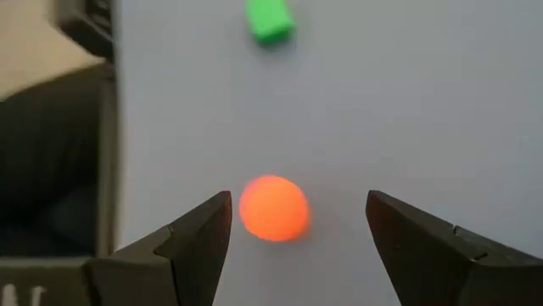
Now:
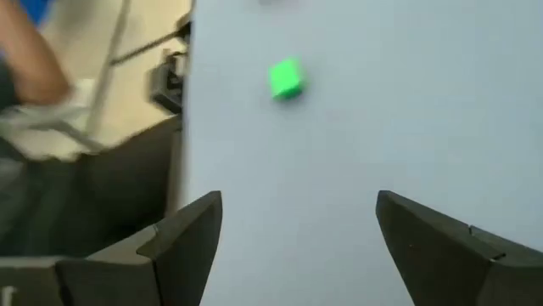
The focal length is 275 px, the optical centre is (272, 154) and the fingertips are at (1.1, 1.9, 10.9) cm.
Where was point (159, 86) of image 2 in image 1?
[75, 6]
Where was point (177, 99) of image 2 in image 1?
[105, 31]
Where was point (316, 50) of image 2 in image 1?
out of view
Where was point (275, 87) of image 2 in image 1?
[258, 24]
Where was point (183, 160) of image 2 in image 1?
[120, 121]
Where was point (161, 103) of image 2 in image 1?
[74, 39]
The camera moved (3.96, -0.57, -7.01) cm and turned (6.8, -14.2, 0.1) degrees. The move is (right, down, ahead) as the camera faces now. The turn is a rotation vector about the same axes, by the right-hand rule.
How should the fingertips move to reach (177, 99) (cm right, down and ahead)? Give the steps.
In image 1: (105, 31)
Lens distortion: small, but there's too little parallax to triangulate reliably
Depth by eye ≈ 32.5 cm
Right of the camera = (x - centre x) · depth / focal length = (177 - 272) · 32.5 / 275 = -11.2 cm
Down from the camera = (y - centre y) · depth / focal length = (99 - 154) · 32.5 / 275 = -6.5 cm
From the fingertips = (right, down, depth) - fingertips = (-11.2, -6.5, 32.5) - (1.1, 1.9, 10.9) = (-12.3, -8.4, 21.6) cm
Between the fingers? no
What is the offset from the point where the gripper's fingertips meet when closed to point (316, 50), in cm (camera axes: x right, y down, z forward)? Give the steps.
In image 1: out of view, so can't triangulate
Depth by eye ≈ 31.1 cm
Right of the camera = (x - centre x) · depth / focal length = (316 - 272) · 31.1 / 275 = 5.0 cm
Down from the camera = (y - centre y) · depth / focal length = (50 - 154) · 31.1 / 275 = -11.8 cm
From the fingertips = (right, down, depth) - fingertips = (5.0, -11.8, 31.1) - (1.1, 1.9, 10.9) = (3.9, -13.7, 20.2) cm
Between the fingers? no
